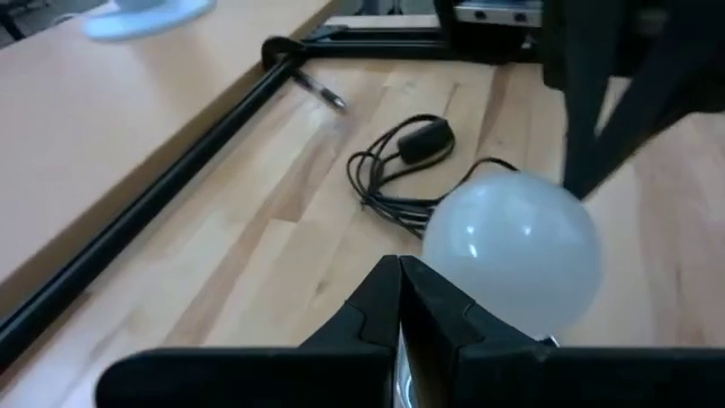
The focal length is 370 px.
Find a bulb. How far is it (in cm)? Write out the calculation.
Position in the image: (512, 241)
Endpoints: (451, 194), (593, 300)
Size in the image = √((593 - 451)² + (300 - 194)²) = 177 px
Actual size ≈ 6.0 cm
Depth = focal length · actual size / size in the image = 370 · 6.0 / 177 = 12.5 cm
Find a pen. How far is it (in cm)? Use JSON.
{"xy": [308, 83], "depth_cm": 51.3}
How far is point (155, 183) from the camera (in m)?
0.37
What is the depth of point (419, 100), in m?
0.45
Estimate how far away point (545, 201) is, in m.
0.12
